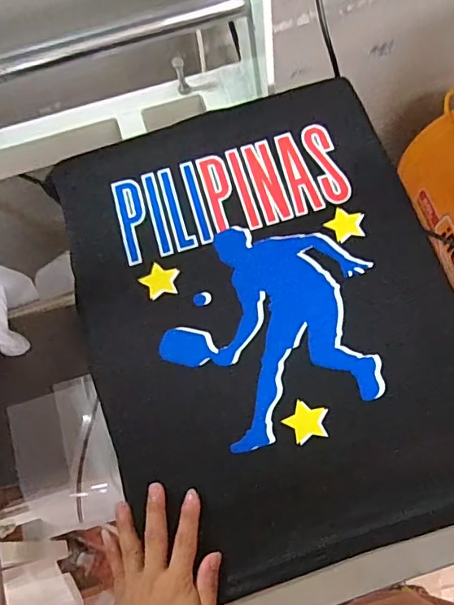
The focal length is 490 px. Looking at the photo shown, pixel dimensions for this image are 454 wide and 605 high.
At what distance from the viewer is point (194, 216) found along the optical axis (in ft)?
2.04

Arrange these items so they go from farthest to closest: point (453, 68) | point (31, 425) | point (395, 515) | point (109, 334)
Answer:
1. point (453, 68)
2. point (31, 425)
3. point (109, 334)
4. point (395, 515)

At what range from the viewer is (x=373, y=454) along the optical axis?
469mm

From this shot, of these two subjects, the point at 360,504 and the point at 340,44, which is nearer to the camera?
the point at 360,504

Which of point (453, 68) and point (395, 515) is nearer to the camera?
point (395, 515)

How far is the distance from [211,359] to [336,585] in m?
0.26

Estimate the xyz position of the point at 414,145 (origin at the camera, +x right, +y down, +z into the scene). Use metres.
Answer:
(0.448, -0.362, 1.189)

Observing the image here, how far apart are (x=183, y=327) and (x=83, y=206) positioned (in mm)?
212

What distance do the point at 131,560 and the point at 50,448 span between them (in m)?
0.23

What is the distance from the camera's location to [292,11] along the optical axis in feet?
3.09

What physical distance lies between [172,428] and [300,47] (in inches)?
32.19

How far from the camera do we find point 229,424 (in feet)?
1.63

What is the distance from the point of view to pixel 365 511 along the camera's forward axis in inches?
17.70

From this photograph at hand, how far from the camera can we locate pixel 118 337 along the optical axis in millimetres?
560

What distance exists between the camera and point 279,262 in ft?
1.89

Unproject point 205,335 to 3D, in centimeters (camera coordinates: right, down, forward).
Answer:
(-2.1, 3.9, 54.6)

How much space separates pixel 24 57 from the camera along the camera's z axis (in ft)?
2.34

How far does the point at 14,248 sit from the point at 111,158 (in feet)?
1.81

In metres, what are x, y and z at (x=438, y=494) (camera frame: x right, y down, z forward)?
(0.207, 0.188, 0.444)

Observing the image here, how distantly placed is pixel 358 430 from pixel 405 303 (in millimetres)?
152

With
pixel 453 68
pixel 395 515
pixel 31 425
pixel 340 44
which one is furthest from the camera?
pixel 453 68

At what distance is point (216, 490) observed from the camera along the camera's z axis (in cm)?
46.9
